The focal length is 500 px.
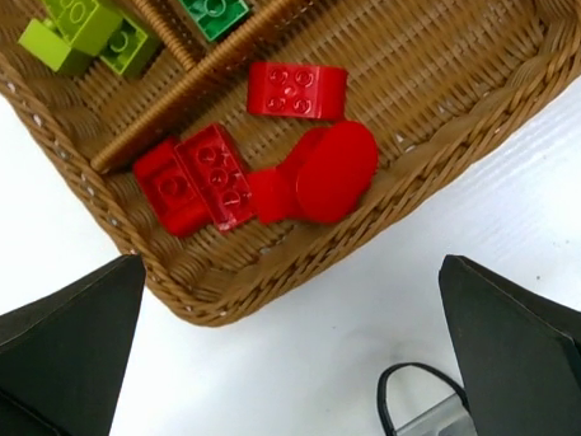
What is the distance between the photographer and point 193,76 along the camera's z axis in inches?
10.78

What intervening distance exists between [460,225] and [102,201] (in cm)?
22.5

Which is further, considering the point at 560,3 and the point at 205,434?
the point at 205,434

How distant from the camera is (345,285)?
346 millimetres

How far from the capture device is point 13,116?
1.219 ft

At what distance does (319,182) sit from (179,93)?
0.093 m

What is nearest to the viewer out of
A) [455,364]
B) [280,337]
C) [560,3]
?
[560,3]

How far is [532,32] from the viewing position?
28.2cm

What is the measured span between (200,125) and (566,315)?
0.278 m

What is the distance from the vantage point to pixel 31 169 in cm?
37.7

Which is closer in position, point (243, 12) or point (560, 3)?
point (560, 3)

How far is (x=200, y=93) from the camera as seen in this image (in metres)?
0.301

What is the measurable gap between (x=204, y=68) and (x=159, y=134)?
0.213 feet

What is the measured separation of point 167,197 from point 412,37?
18.5 centimetres

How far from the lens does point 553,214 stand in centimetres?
30.9

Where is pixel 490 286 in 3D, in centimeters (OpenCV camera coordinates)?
(4.5, 1.5, 11.2)

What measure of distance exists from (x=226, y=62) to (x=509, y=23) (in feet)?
0.550

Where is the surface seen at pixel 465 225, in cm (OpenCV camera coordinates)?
(11.3, 0.5, 32.1)

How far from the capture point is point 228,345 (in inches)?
14.65

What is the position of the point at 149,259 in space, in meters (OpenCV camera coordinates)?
(-0.085, 0.025, 0.303)

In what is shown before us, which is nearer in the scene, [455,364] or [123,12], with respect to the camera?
[123,12]

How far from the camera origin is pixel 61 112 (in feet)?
1.031

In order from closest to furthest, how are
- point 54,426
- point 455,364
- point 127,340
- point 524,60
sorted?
point 54,426
point 127,340
point 524,60
point 455,364
